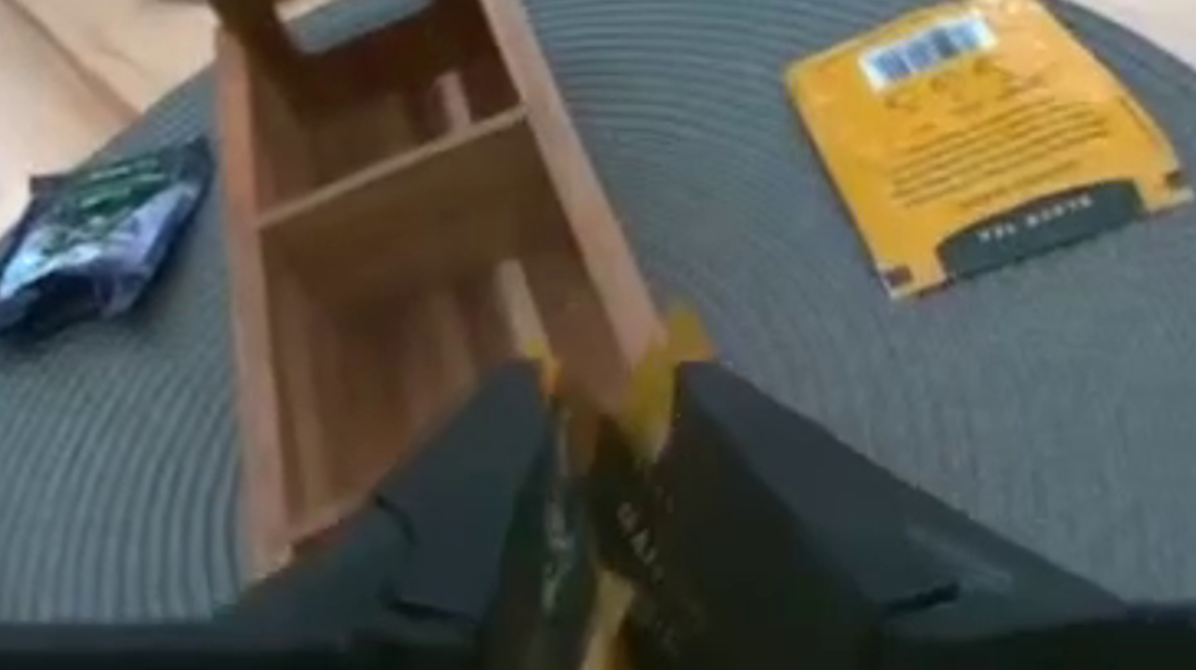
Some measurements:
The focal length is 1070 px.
The yellow-orange square tea sachet width (millimeters)? Leave out the unit.
Answer: 65
From the camera, how far is the yellow-orange square tea sachet (millimeters)? Leave out the unit.
Answer: 236
